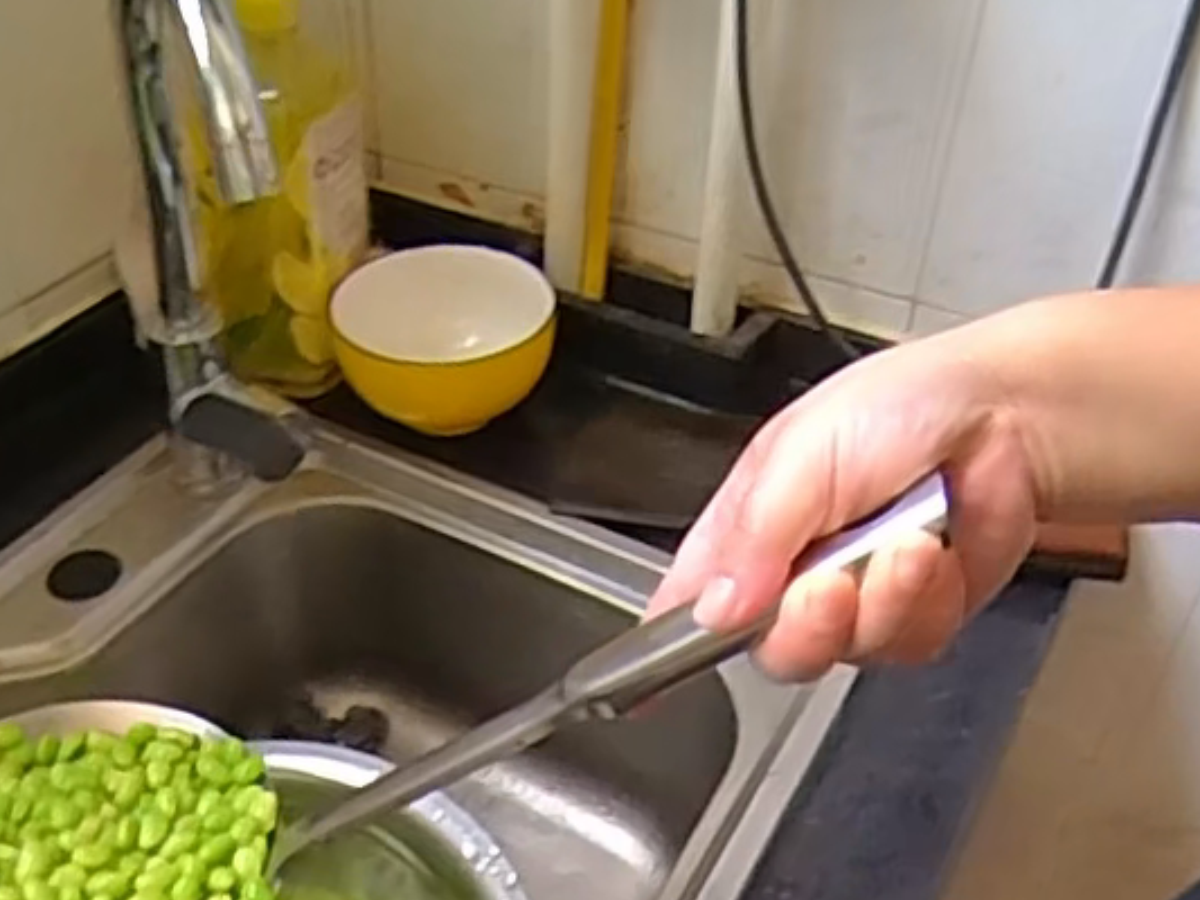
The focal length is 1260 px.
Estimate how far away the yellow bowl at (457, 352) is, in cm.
76.4
